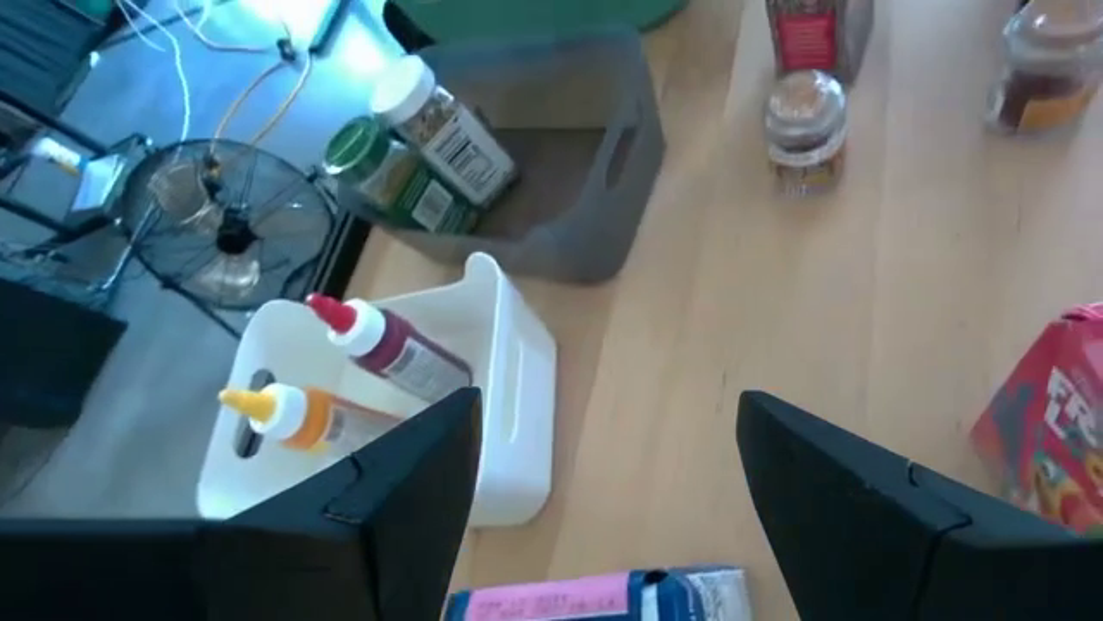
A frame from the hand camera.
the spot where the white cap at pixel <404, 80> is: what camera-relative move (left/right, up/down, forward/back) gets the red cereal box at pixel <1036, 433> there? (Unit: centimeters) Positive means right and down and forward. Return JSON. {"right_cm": -24.1, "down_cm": -18.1, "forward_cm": 17.3}
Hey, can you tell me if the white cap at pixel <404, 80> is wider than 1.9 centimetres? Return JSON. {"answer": true}
